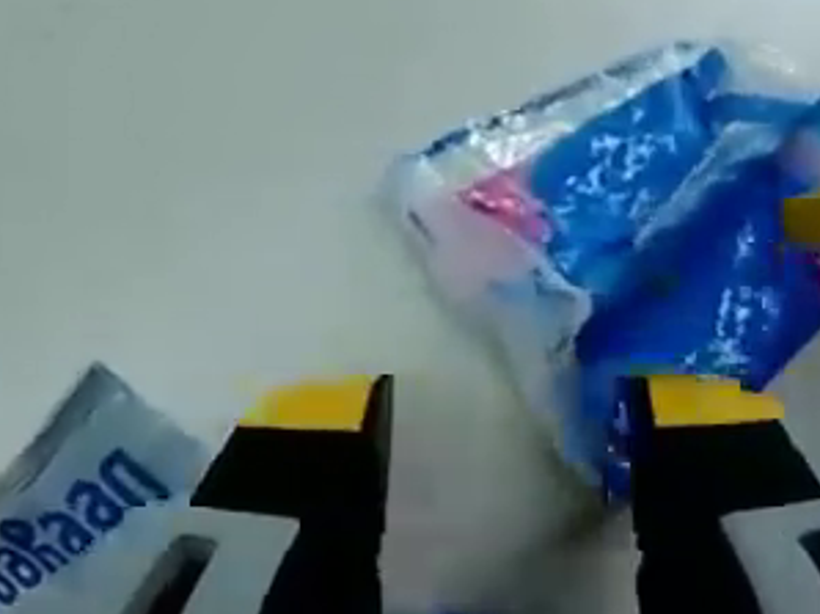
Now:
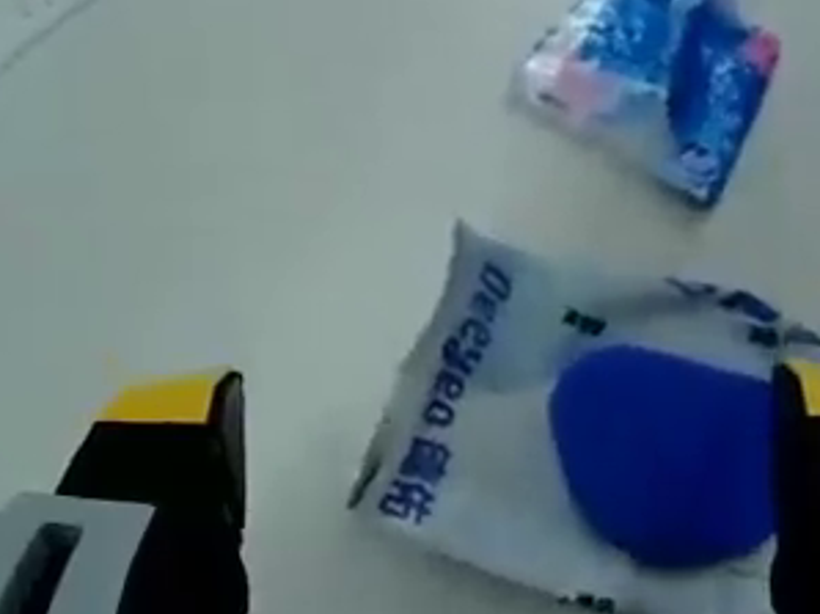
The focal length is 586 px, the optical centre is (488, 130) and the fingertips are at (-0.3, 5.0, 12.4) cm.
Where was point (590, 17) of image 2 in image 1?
[568, 123]
